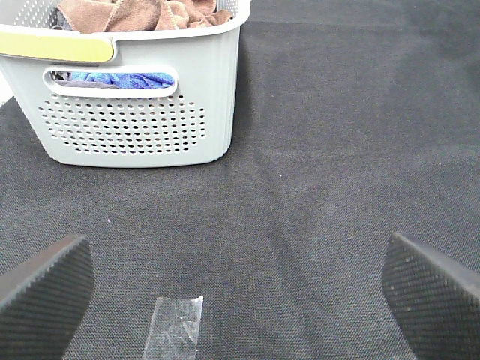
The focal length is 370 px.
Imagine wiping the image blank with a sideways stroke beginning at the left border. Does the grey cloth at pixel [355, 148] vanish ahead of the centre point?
no
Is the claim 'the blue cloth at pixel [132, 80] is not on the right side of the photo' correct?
yes
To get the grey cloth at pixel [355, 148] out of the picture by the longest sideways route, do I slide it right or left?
left
